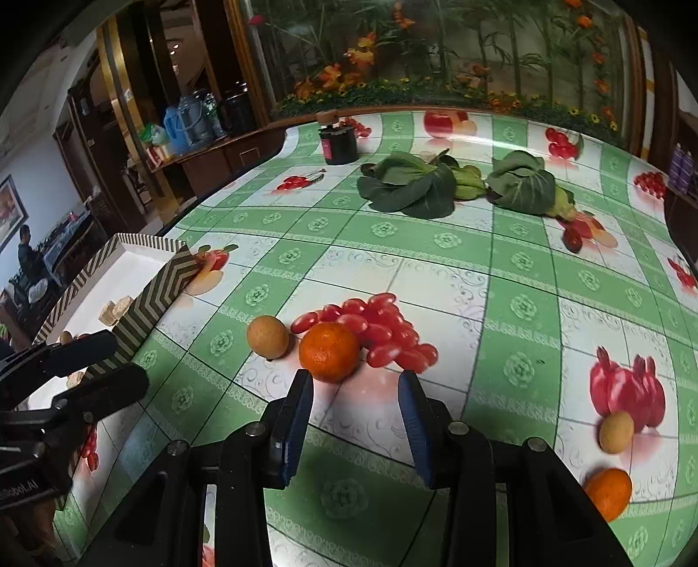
**Point to a black jar, then give the depth in meters.**
(338, 142), 0.356 m

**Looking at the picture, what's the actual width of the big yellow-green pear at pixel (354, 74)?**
This image doesn't seem to have a big yellow-green pear in it.

**Point to a tan round fruit, then give the depth in meters.**
(267, 336), 0.152 m

**Where in the image can you see a dark red date?**
(573, 238)

